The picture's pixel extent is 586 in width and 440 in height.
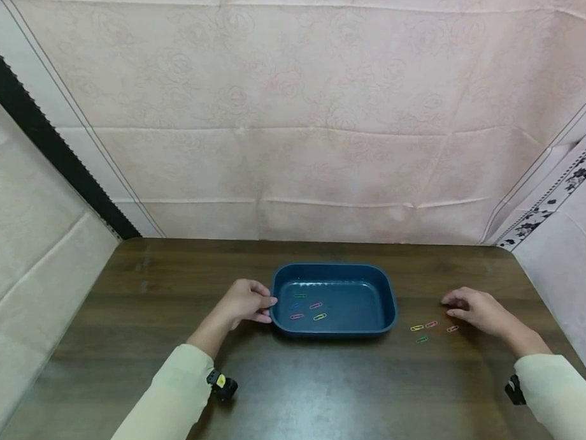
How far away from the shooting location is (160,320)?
62.7 cm

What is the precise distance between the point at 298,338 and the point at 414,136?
0.468 m

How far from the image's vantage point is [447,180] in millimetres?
589

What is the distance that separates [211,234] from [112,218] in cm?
21.9

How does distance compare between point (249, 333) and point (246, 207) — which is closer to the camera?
point (249, 333)

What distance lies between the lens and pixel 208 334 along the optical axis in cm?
46.1

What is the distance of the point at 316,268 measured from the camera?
0.664 metres

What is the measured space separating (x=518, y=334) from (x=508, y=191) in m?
0.339

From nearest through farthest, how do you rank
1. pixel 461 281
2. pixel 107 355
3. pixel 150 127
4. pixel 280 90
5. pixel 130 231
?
pixel 280 90 → pixel 150 127 → pixel 107 355 → pixel 461 281 → pixel 130 231

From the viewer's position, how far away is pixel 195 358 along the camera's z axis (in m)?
0.426

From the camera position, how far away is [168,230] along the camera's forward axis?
2.466ft

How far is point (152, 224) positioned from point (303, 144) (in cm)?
43.6

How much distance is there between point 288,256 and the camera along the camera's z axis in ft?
2.501

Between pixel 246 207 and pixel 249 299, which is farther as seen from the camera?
pixel 246 207

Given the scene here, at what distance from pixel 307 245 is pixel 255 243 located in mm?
134

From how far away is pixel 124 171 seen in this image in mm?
591

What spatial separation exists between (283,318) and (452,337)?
34.6 cm

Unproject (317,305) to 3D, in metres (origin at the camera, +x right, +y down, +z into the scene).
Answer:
(0.053, 0.199, 0.635)

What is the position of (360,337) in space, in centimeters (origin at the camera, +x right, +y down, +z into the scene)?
(13.5, 25.8, 59.3)

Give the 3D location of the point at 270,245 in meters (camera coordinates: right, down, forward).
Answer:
(-0.058, 0.075, 0.789)

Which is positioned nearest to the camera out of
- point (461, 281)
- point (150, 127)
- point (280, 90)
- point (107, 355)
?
point (280, 90)

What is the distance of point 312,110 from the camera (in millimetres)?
483

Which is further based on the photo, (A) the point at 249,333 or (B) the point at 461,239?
(B) the point at 461,239
